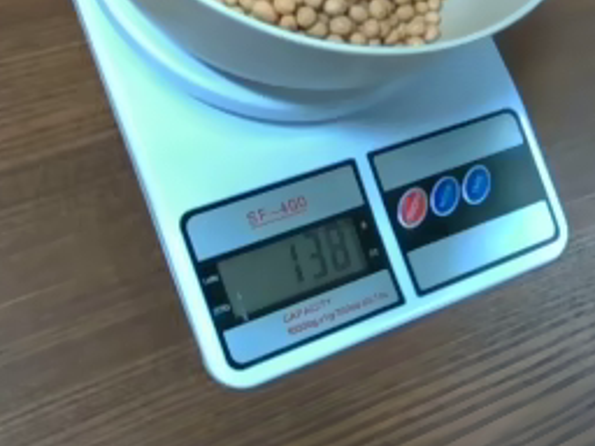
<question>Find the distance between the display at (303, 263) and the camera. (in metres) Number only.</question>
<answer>0.262</answer>
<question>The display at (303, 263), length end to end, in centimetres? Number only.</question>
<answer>5.0</answer>
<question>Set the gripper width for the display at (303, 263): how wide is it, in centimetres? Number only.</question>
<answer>2.0</answer>
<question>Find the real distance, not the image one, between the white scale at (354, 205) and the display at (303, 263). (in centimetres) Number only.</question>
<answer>2.9</answer>
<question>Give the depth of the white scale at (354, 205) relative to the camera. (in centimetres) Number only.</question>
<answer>27.1</answer>
